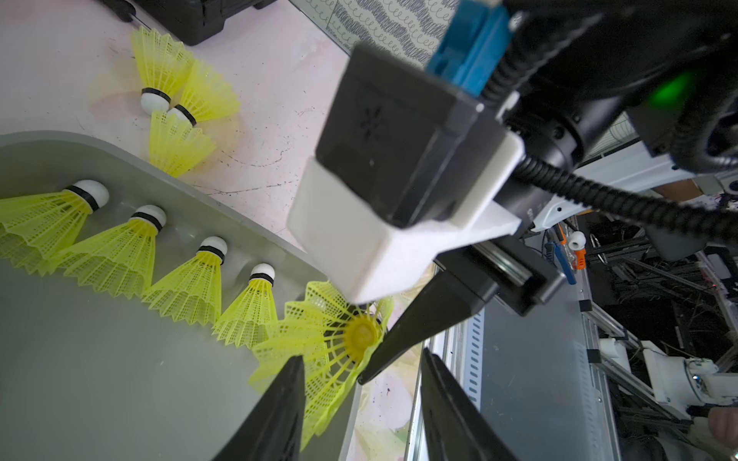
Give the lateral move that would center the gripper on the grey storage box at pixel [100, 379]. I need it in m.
0.217 m to the left
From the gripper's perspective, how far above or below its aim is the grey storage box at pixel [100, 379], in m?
0.116 m down
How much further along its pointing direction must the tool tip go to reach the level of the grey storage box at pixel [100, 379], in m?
~0.074 m
